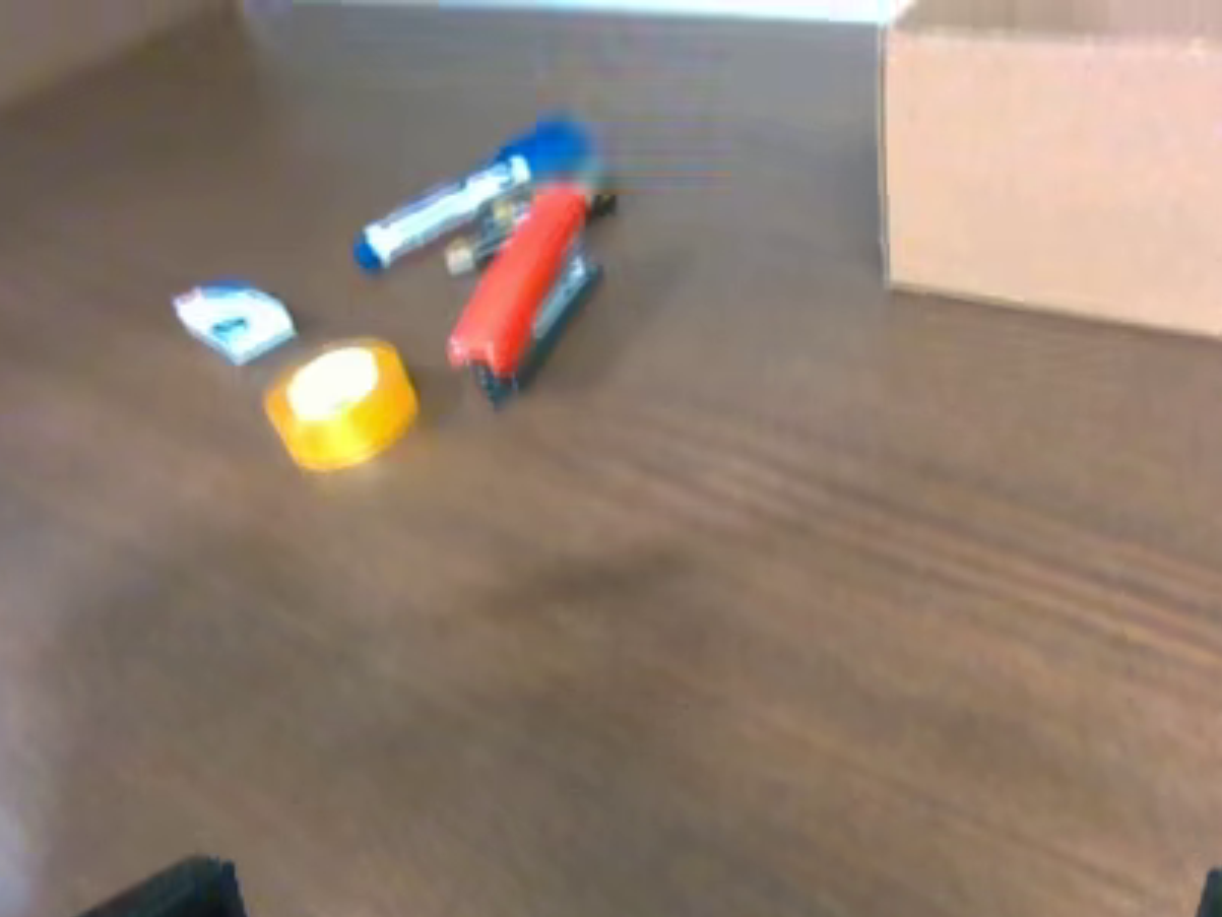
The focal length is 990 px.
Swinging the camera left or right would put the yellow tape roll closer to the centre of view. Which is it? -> Left.
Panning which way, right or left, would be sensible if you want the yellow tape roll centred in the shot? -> Left.
